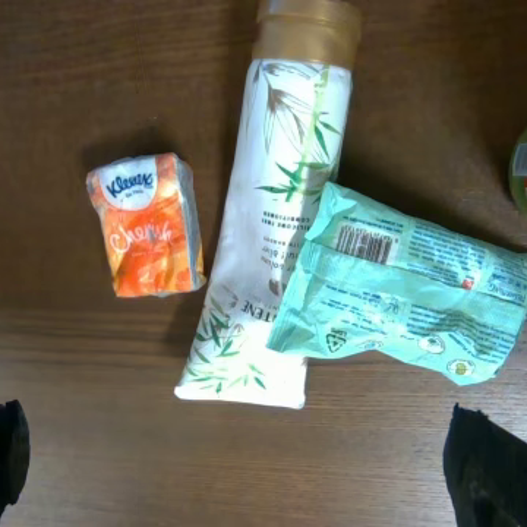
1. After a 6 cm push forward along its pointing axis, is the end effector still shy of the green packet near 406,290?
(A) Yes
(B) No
(A)
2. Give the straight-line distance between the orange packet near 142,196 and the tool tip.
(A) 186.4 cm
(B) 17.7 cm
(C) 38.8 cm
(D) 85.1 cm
(B)
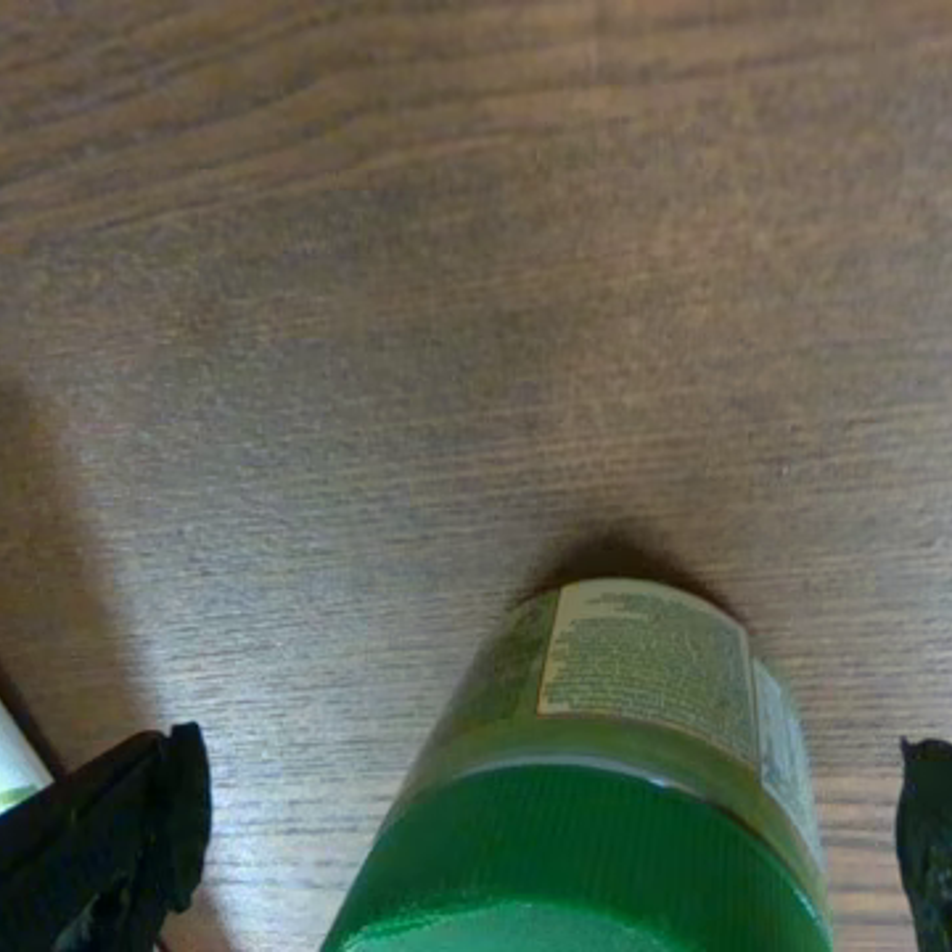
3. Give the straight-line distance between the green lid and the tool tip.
0.8 cm
